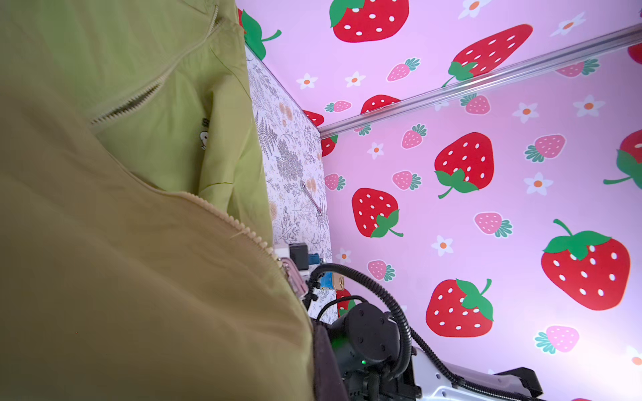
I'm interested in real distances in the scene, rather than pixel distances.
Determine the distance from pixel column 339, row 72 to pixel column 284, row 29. 20 centimeters
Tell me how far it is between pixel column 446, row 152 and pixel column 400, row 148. 15 centimeters
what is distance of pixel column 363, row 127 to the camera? 89 centimeters
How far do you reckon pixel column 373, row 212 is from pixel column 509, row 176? 42 centimeters
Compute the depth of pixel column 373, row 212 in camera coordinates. 84 centimeters
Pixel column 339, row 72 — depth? 65 centimeters
